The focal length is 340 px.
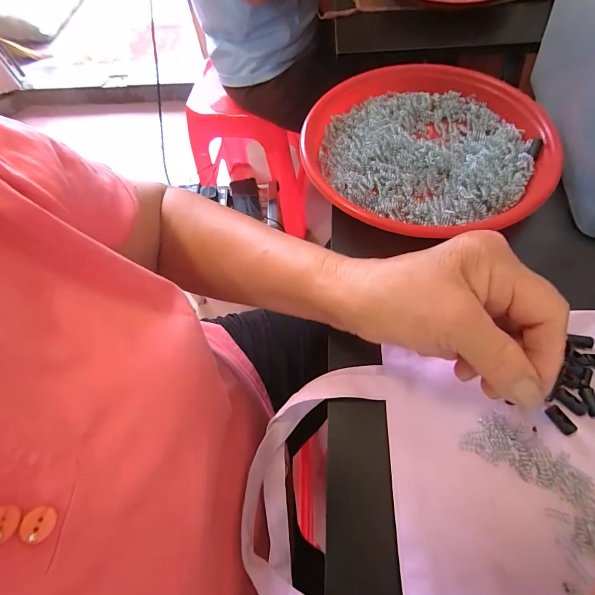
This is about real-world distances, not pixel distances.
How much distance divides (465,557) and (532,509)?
5.2 cm

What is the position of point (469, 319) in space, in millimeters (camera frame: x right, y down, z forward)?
(81, 10, 162)

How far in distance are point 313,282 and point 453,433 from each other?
0.140 m

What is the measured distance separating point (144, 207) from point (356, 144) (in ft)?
0.718

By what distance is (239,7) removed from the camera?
66.6cm

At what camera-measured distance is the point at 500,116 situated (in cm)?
36.5

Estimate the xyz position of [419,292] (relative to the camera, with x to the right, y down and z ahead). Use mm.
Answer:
(61, -3, 171)

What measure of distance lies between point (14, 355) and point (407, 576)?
22.9 cm

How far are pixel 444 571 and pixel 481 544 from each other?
0.087 ft

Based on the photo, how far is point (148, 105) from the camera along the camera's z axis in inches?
67.84

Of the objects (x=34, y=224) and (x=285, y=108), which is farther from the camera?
(x=285, y=108)

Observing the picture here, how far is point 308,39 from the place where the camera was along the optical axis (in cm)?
75.2

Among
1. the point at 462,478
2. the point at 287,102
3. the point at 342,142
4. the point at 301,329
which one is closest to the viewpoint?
the point at 462,478

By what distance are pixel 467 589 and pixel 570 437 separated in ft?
0.378

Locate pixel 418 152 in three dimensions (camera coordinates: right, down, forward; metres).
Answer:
(0.121, -0.145, 0.341)

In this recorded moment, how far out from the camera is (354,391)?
0.243m

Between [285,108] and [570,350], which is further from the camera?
[285,108]

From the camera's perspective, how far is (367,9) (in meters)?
0.518

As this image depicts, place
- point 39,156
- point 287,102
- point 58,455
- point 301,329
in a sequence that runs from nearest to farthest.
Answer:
1. point 58,455
2. point 39,156
3. point 301,329
4. point 287,102

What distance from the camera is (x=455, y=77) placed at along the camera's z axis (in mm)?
385

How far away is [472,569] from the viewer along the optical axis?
194 mm

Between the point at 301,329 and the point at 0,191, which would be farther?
the point at 301,329

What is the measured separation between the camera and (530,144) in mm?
328
